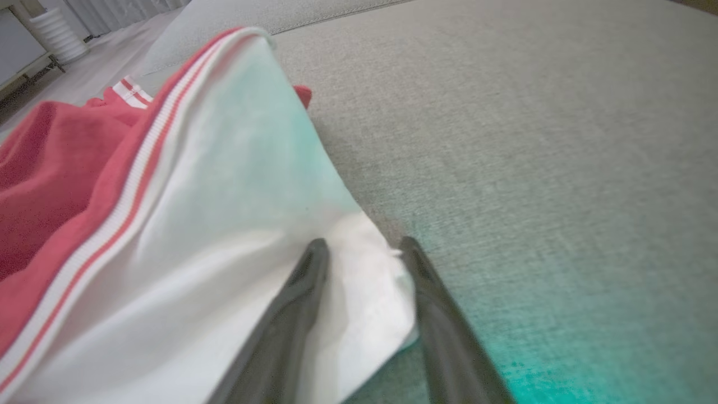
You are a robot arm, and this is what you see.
### How far does the cushion at pixel (561, 140) lie from the point of view of this shot? Use centimetres.
Roughly 11.0 cm.

### How far does the white sleeve at pixel (241, 186) lie from the point of view of this shot? Use centimetres.
Roughly 9.3 cm.

### How far does the spot at (267, 266) lie from the point of view of this shot? Use centimetres.
Roughly 9.4 cm.

